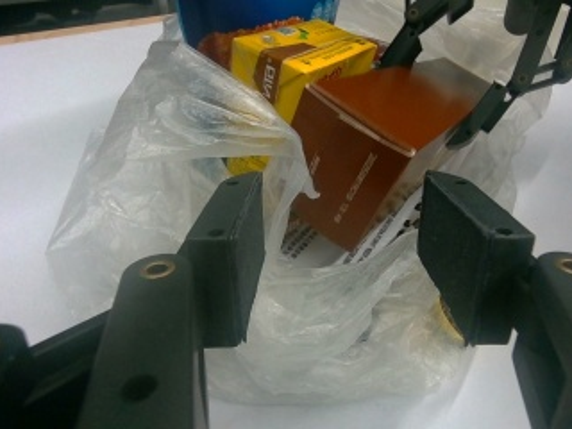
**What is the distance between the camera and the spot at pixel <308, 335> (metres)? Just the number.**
0.169

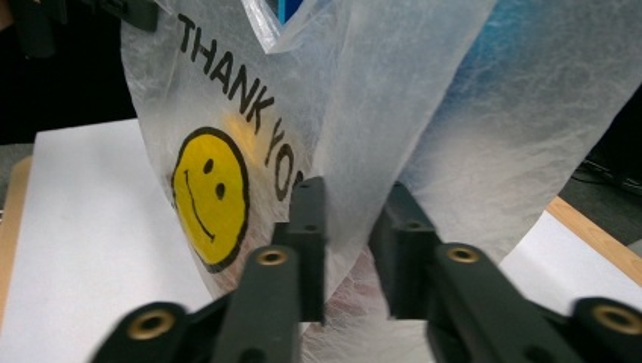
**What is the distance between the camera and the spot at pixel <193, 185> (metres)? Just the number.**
0.232

